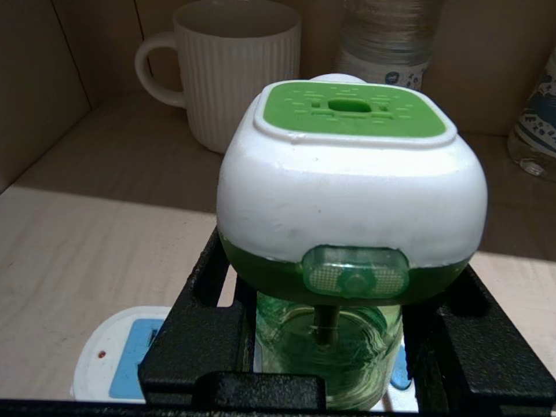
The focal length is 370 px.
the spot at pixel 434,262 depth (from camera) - 6 cm.
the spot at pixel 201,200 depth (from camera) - 29 cm.
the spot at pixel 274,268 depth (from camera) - 7 cm.
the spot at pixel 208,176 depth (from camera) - 31 cm.
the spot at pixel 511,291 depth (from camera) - 22 cm.
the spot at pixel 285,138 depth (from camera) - 6 cm.
